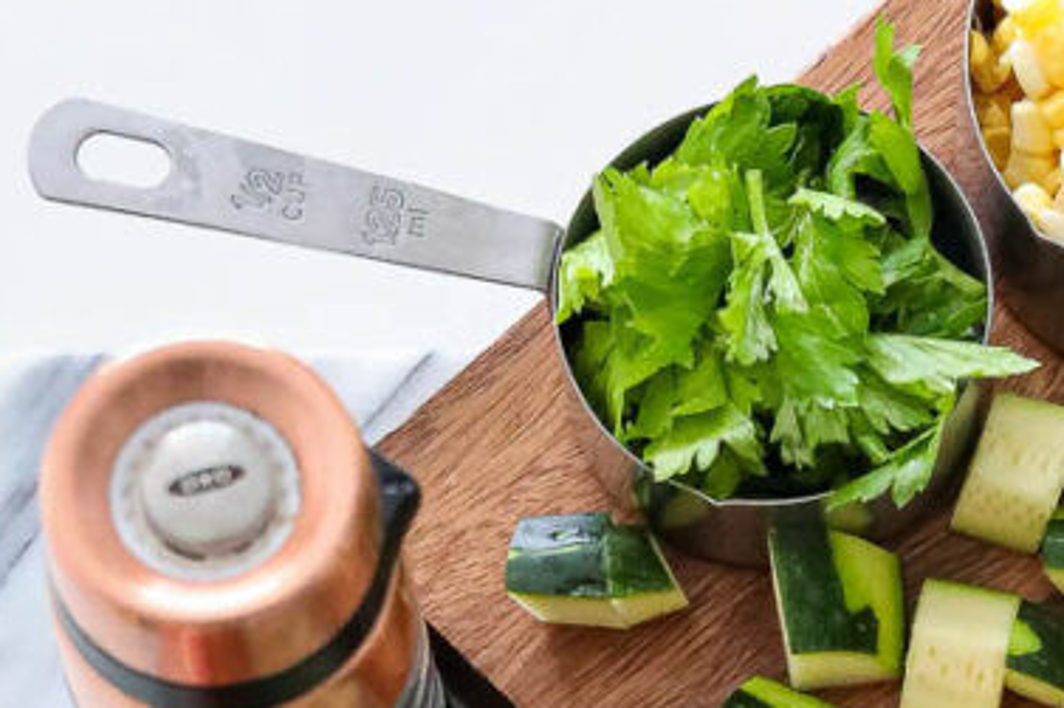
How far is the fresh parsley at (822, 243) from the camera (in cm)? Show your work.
Endpoints: (737, 85), (904, 510)
True size ≈ 6.8 cm
Size in pixels = sqrt((904 - 737)^2 + (510 - 85)^2) = 457 px
Focal length ≈ 4640 px
Distance = focal length * true size / size in pixels = 4640 * 6.8 / 457 = 69.0 cm
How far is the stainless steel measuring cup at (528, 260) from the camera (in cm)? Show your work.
Endpoints: (36, 194), (990, 254)
True size ≈ 14.5 cm
Size in pixels = sqrt((990 - 36)^2 + (254 - 194)^2) = 956 px
Distance = focal length * true size / size in pixels = 4640 * 14.5 / 956 = 70.4 cm
